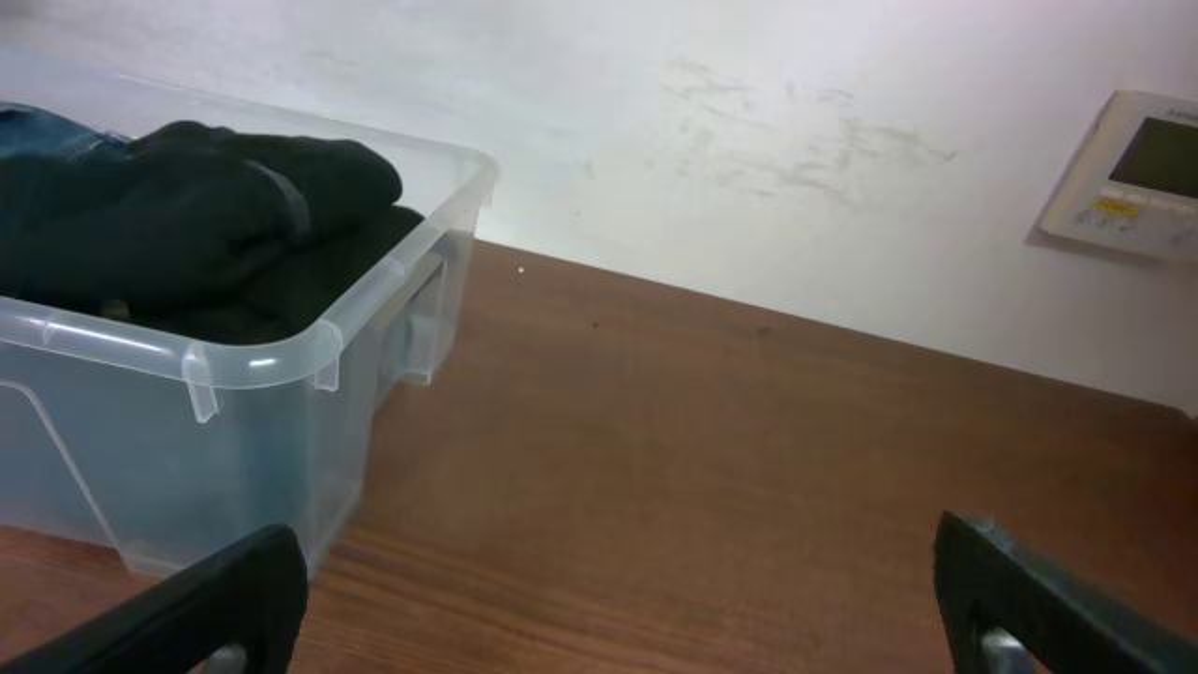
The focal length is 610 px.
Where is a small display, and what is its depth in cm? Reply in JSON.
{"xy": [1133, 178], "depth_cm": 50.7}
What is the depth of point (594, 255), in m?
0.637
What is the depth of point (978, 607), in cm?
7.4
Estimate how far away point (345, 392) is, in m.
0.248
